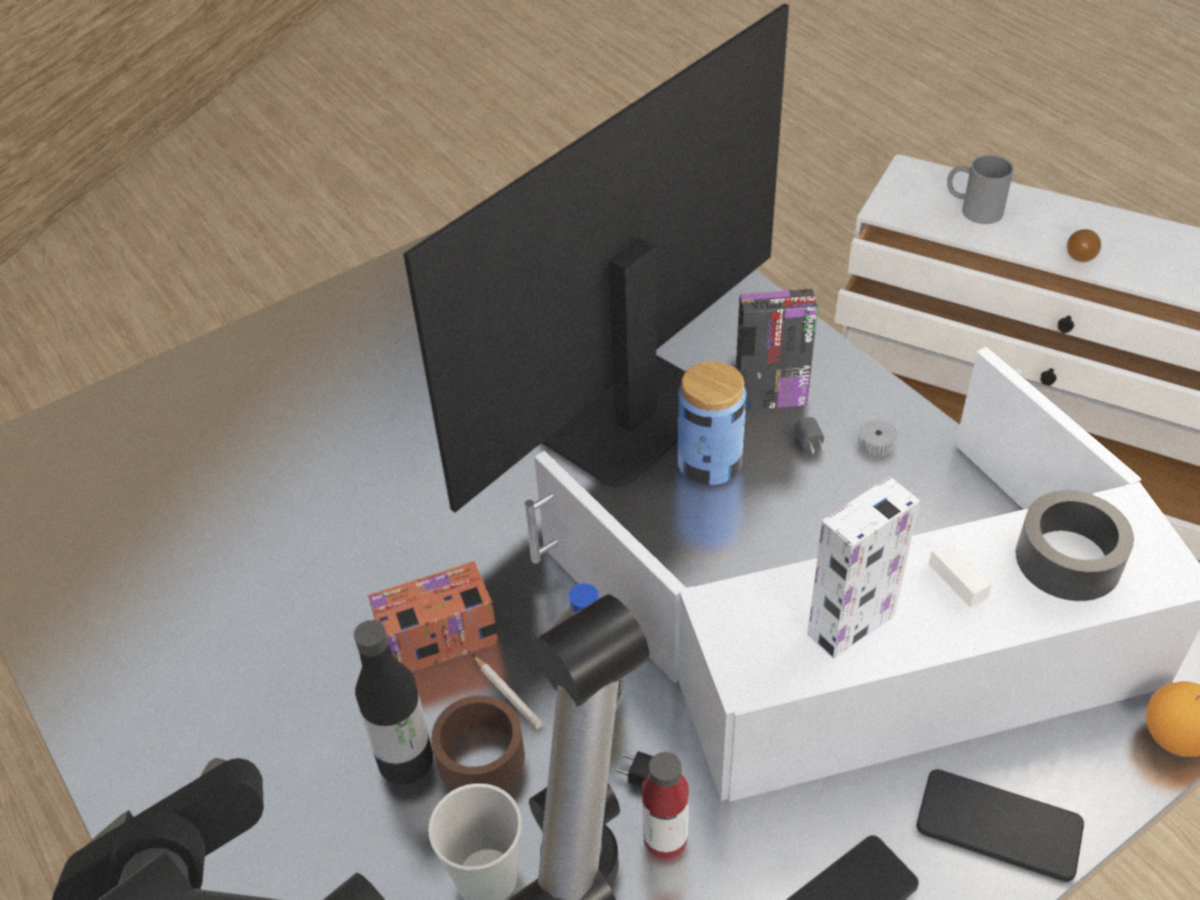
depth to the bottle at (391, 708) (m): 1.27
depth diff the spot at pixel (583, 113) - the spot at pixel (625, 116) (m): 1.98
far object the spot at pixel (889, 879) vs the spot at pixel (1050, 311): spot at pixel (1050, 311)
farther one between the spot at pixel (1179, 528) and the spot at pixel (531, 560): spot at pixel (1179, 528)
